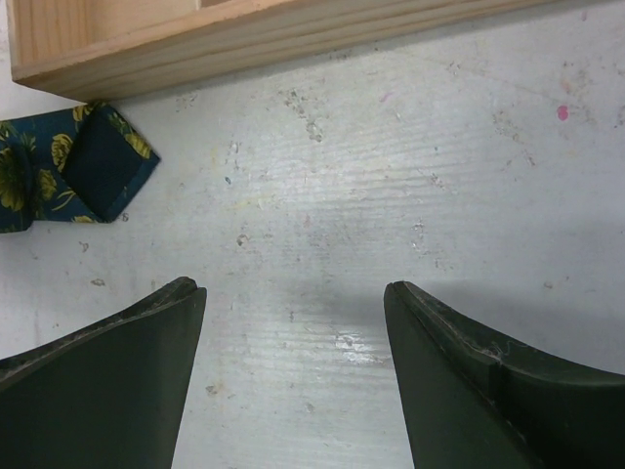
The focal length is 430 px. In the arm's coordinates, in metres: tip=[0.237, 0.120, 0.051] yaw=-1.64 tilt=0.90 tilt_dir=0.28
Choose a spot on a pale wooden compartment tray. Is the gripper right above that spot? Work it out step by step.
Pale wooden compartment tray: pixel (98, 49)
Spot straight below the gripper: (336, 269)
Error right in the image ≈ -0.092 m
Error up in the image ≈ 0.096 m
Image right, in the arm's axes = (cos(yaw), sin(yaw)) = (cos(-1.64), sin(-1.64)) = (-0.069, -0.998)
Image up, in the arm's axes = (-sin(yaw), cos(yaw)) = (0.998, -0.069)
Move = error right × image right + error up × image up = -0.092 × (-0.069, -0.998) + 0.096 × (0.998, -0.069) = (0.102, 0.085) m
Goal = tip + move = (0.237, 0.120) + (0.102, 0.085) = (0.339, 0.205) m
Distance to move = √(0.102² + 0.085²) = 0.133 m
Lined up (within 0.02 m)? 0.133 ≥ 0.02, so no
